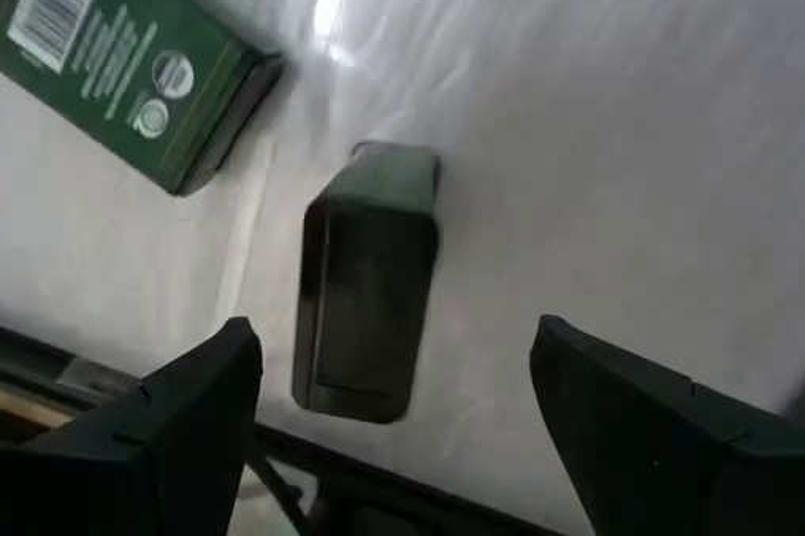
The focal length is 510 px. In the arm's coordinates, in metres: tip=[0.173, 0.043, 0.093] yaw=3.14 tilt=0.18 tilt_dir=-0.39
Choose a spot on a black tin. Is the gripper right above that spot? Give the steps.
Black tin: pixel (366, 284)
Where the gripper would land: (398, 320)
Error right in the image: about -0.008 m
Error up in the image: about 0.009 m
Image right, in the arm's axes = (cos(yaw), sin(yaw)) = (cos(3.14), sin(3.14)) = (-1.000, 0.002)
Image up, in the arm's axes = (-sin(yaw), cos(yaw)) = (-0.002, -1.000)
Move = error right * image right + error up * image up = -0.008 * (-1.000, 0.002) + 0.009 * (-0.002, -1.000) = (0.008, -0.009) m
Target = tip + move = (0.173, 0.043) + (0.008, -0.009) = (0.181, 0.034) m
Distance to move = sqrt(0.008^2 + (-0.009)^2) = 0.012 m
Lined up (within 0.02 m)? 0.012 < 0.02, so yes
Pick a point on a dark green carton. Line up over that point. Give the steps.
Dark green carton: pixel (122, 67)
Where the gripper would land: (398, 320)
Error right in the image: about -0.095 m
Error up in the image: about 0.063 m
Image right, in the arm's axes = (cos(yaw), sin(yaw)) = (cos(3.14), sin(3.14)) = (-1.000, 0.002)
Image up, in the arm's axes = (-sin(yaw), cos(yaw)) = (-0.002, -1.000)
Move = error right * image right + error up * image up = -0.095 * (-1.000, 0.002) + 0.063 * (-0.002, -1.000) = (0.095, -0.063) m
Target = tip + move = (0.173, 0.043) + (0.095, -0.063) = (0.268, -0.020) m
Distance to move = sqrt(0.095^2 + (-0.063)^2) = 0.114 m
Already lined up (within 0.02 m)? 0.114 >= 0.02, so no
